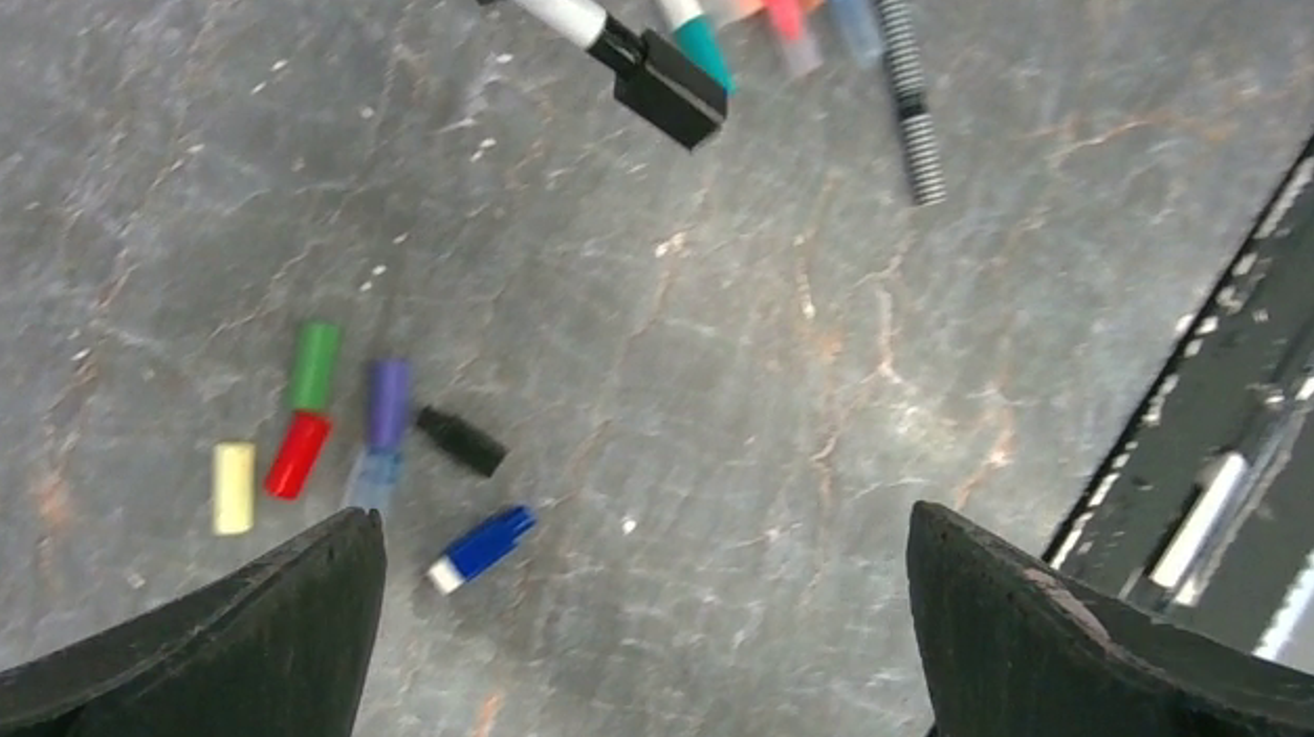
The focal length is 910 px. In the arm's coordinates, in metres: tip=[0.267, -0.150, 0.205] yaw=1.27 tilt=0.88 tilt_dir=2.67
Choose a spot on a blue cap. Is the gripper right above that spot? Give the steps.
Blue cap: pixel (480, 549)
Spot straight below the gripper: (540, 450)
Offset right in the picture: about -0.023 m
Offset up in the picture: about -0.034 m
Picture right, in the arm's axes = (cos(yaw), sin(yaw)) = (cos(1.27), sin(1.27)) = (0.296, 0.955)
Picture up, in the arm's axes = (-sin(yaw), cos(yaw)) = (-0.955, 0.296)
Move = offset right * picture right + offset up * picture up = -0.023 * (0.296, 0.955) + (-0.034) * (-0.955, 0.296) = (0.026, -0.032) m
Target = tip + move = (0.267, -0.150) + (0.026, -0.032) = (0.293, -0.182) m
Length of the move = sqrt(0.026^2 + (-0.032)^2) = 0.041 m
Lined up (within 0.02 m)? 0.041 >= 0.02, so no
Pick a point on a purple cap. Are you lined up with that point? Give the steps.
Purple cap: pixel (388, 375)
Spot straight below the gripper: (540, 450)
Offset right in the picture: about -0.054 m
Offset up in the picture: about 0.028 m
Picture right, in the arm's axes = (cos(yaw), sin(yaw)) = (cos(1.27), sin(1.27)) = (0.296, 0.955)
Picture up, in the arm's axes = (-sin(yaw), cos(yaw)) = (-0.955, 0.296)
Move = offset right * picture right + offset up * picture up = -0.054 * (0.296, 0.955) + 0.028 * (-0.955, 0.296) = (-0.043, -0.043) m
Target = tip + move = (0.267, -0.150) + (-0.043, -0.043) = (0.224, -0.193) m
Length of the move = sqrt((-0.043)^2 + (-0.043)^2) = 0.061 m
Lined up (within 0.02 m)? 0.061 >= 0.02, so no
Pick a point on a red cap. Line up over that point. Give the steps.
Red cap: pixel (309, 428)
Spot straight below the gripper: (540, 450)
Offset right in the picture: about -0.080 m
Offset up in the picture: about 0.010 m
Picture right, in the arm's axes = (cos(yaw), sin(yaw)) = (cos(1.27), sin(1.27)) = (0.296, 0.955)
Picture up, in the arm's axes = (-sin(yaw), cos(yaw)) = (-0.955, 0.296)
Move = offset right * picture right + offset up * picture up = -0.080 * (0.296, 0.955) + 0.010 * (-0.955, 0.296) = (-0.033, -0.073) m
Target = tip + move = (0.267, -0.150) + (-0.033, -0.073) = (0.234, -0.223) m
Length of the move = sqrt((-0.033)^2 + (-0.073)^2) = 0.080 m
Lined up already (within 0.02 m)? 0.080 >= 0.02, so no
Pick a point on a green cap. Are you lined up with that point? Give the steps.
Green cap: pixel (321, 336)
Spot straight below the gripper: (540, 450)
Offset right in the picture: about -0.076 m
Offset up in the picture: about 0.041 m
Picture right, in the arm's axes = (cos(yaw), sin(yaw)) = (cos(1.27), sin(1.27)) = (0.296, 0.955)
Picture up, in the arm's axes = (-sin(yaw), cos(yaw)) = (-0.955, 0.296)
Move = offset right * picture right + offset up * picture up = -0.076 * (0.296, 0.955) + 0.041 * (-0.955, 0.296) = (-0.062, -0.060) m
Target = tip + move = (0.267, -0.150) + (-0.062, -0.060) = (0.205, -0.210) m
Length of the move = sqrt((-0.062)^2 + (-0.060)^2) = 0.086 m
Lined up (within 0.02 m)? 0.086 >= 0.02, so no
